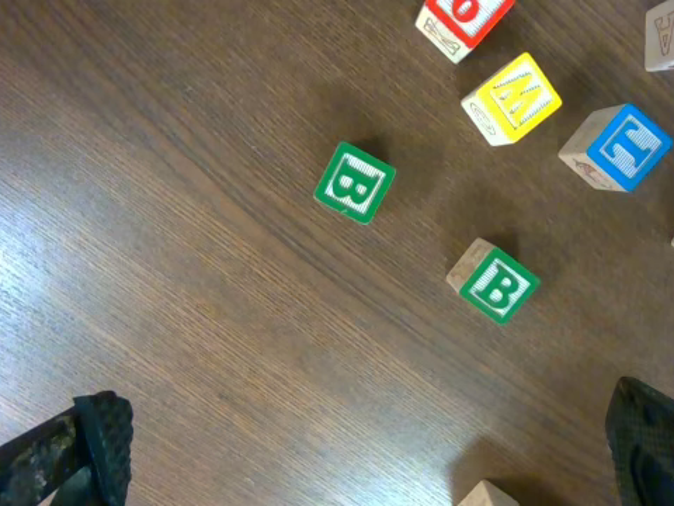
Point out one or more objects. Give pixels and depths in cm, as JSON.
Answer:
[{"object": "yellow block", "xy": [511, 97], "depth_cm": 20.6}]

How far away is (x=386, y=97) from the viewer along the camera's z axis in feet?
0.782

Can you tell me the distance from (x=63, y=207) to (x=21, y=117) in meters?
0.051

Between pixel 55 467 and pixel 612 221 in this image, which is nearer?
pixel 55 467

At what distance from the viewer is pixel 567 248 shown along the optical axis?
249 mm

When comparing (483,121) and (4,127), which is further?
(4,127)

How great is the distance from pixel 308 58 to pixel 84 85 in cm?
11.8

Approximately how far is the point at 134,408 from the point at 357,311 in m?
0.173

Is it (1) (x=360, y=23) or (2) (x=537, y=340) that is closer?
(1) (x=360, y=23)

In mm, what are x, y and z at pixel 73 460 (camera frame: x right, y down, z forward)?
(-44, 35, 78)

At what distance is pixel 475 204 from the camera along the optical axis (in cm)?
24.6

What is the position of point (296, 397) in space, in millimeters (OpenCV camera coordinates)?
(-23, 85, 270)

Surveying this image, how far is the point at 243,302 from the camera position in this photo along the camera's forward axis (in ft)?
0.856

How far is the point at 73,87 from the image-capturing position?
0.799 feet

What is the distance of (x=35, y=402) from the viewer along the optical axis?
0.908ft

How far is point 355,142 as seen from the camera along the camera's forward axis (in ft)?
0.797

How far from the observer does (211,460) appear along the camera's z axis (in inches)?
11.00

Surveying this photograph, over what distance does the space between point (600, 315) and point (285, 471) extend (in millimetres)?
208
